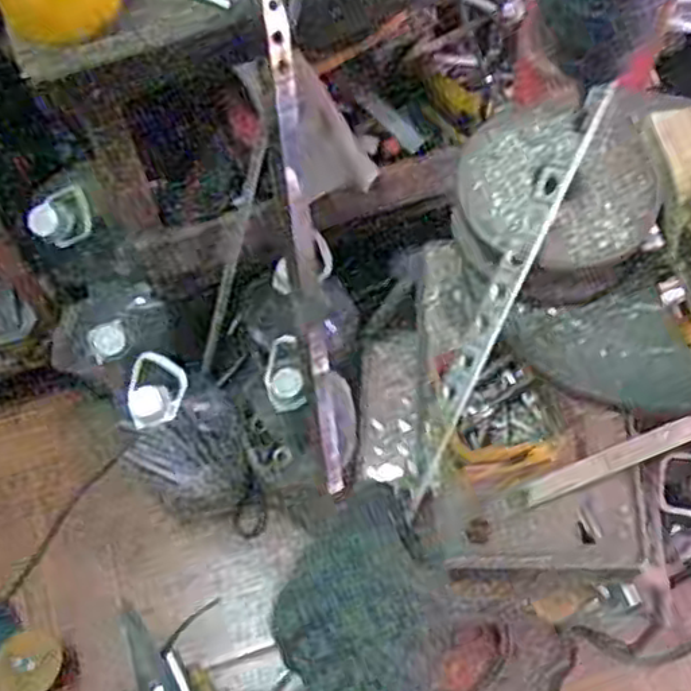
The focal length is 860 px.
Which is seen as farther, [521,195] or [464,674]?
[464,674]

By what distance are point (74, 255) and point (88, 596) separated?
1.711 ft

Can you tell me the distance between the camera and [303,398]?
107.6cm

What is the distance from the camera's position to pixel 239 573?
1.379 metres

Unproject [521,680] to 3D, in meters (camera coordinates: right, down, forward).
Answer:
(0.265, 0.504, 1.261)

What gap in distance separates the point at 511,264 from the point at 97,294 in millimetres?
879

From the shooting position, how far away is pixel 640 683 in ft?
4.002

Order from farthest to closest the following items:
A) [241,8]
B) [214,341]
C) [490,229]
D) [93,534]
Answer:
[93,534] > [214,341] > [241,8] > [490,229]

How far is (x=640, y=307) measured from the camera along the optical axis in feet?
1.769

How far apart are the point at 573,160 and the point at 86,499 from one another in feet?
3.575

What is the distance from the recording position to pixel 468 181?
0.532m

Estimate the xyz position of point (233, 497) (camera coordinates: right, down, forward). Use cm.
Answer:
(-17.4, 23.9, 135.9)

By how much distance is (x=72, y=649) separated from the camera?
131.8 cm

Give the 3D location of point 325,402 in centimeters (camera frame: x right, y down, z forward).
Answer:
(-2.5, 7.1, 108.3)

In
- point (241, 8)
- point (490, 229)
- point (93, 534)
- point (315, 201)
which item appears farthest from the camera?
point (93, 534)

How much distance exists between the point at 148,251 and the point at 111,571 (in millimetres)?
537

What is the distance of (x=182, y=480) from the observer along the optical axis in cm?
132.0

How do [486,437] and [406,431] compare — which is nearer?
[486,437]

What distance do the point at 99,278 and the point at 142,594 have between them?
49.3cm

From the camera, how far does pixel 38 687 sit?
127.0 centimetres

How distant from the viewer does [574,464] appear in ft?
2.872

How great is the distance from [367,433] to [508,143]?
700 millimetres

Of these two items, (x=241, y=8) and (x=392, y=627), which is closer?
(x=241, y=8)
